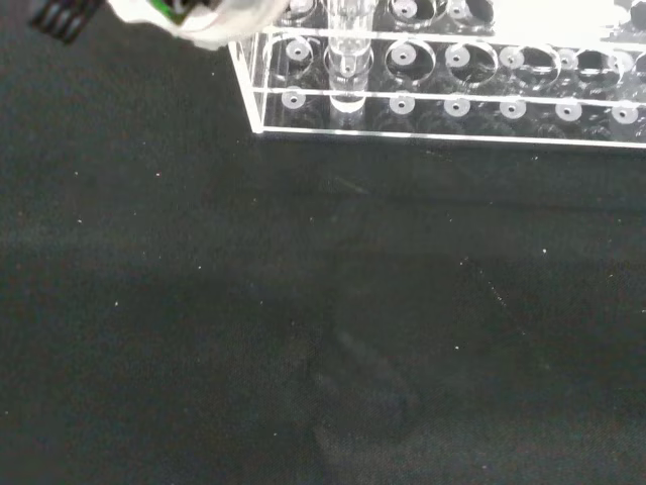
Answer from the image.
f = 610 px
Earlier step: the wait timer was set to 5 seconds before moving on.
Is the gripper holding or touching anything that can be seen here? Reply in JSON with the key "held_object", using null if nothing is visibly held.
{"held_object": null}
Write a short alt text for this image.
A clear plastic rack with round holes stands at the top right of a dark, speckled surface, with part of a white device at the top left.
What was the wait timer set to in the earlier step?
5 seconds
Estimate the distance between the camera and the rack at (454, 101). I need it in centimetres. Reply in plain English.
The camera is separated from the rack at (454, 101) by 27.1 centimetres.
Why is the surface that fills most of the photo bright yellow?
It isn't yellow; the surface is black or very dark grey.
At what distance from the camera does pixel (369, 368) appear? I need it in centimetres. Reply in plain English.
The range from the camera to pixel (369, 368) is 23.8 centimetres.
